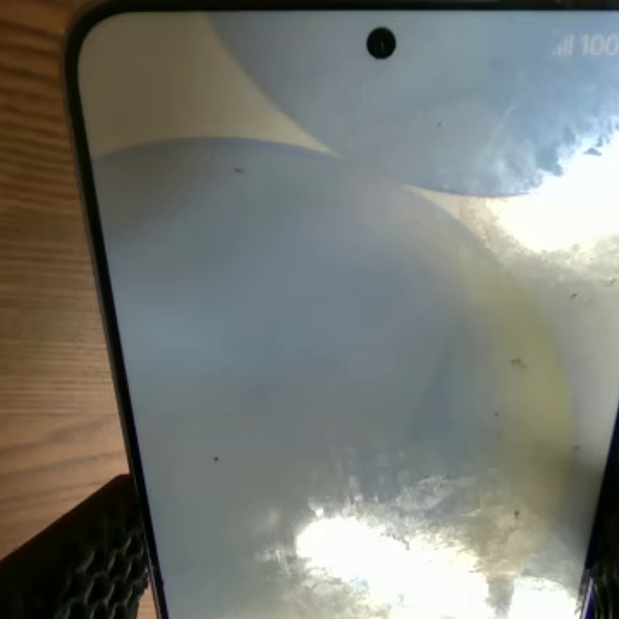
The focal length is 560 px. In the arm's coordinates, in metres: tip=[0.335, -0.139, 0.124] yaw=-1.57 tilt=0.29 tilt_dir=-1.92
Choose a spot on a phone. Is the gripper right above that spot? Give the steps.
Phone: pixel (380, 174)
Spot straight below the gripper: (344, 508)
Error right in the image ≈ 0.005 m
Error up in the image ≈ 0.056 m
Image right, in the arm's axes = (cos(yaw), sin(yaw)) = (cos(-1.57), sin(-1.57)) = (0.001, -1.000)
Image up, in the arm's axes = (-sin(yaw), cos(yaw)) = (1.000, 0.001)
Move = error right × image right + error up × image up = 0.005 × (0.001, -1.000) + 0.056 × (1.000, 0.001) = (0.056, -0.005) m
New position = tip + move = (0.335, -0.139) + (0.056, -0.005) = (0.391, -0.144) m
Distance to move = √(0.056² + (-0.005)²) = 0.056 m
Lined up (within 0.02 m)? 0.056 ≥ 0.02, so no
